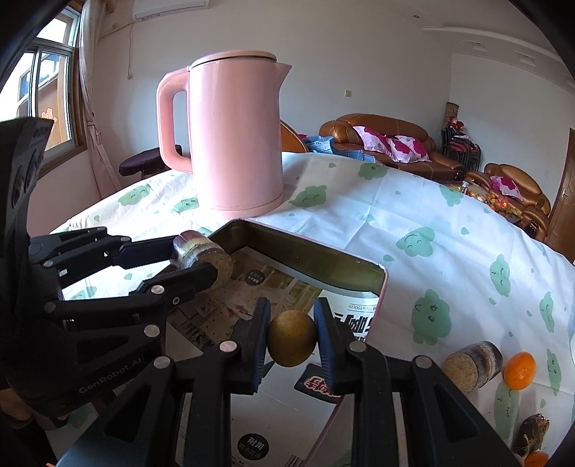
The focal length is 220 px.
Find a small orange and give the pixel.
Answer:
(519, 370)

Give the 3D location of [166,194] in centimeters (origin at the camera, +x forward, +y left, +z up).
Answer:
(34.9, 22.6, 9.6)

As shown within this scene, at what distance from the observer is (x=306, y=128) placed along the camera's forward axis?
234.2cm

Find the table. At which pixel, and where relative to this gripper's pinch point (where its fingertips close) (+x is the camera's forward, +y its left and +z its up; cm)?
[431, 223], offset (13.7, -20.0, 7.1)

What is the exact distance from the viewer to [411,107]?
259.4cm

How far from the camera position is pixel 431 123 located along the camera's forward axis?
2.869 metres

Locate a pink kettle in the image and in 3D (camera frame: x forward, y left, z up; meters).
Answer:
(235, 133), at (0.239, 0.066, 0.140)

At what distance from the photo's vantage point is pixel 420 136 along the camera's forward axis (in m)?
2.605

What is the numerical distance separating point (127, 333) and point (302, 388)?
0.365ft

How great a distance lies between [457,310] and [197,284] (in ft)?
0.774

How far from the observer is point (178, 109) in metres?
1.681

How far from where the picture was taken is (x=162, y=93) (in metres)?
0.217

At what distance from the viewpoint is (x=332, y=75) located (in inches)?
79.82

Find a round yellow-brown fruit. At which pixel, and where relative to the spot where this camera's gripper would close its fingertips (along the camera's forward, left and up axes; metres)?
[292, 338], offset (-0.034, 0.000, -0.005)

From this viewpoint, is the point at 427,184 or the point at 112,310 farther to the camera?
the point at 427,184

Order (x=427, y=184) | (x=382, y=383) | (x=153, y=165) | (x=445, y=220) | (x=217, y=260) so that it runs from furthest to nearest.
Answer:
1. (x=153, y=165)
2. (x=427, y=184)
3. (x=445, y=220)
4. (x=217, y=260)
5. (x=382, y=383)

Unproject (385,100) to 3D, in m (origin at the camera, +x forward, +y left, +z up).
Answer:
(2.416, -1.351, 2.103)

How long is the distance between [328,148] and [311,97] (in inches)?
58.47

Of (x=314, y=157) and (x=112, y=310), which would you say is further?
(x=314, y=157)

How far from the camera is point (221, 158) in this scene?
0.843ft

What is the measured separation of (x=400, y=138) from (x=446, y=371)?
298.6 centimetres
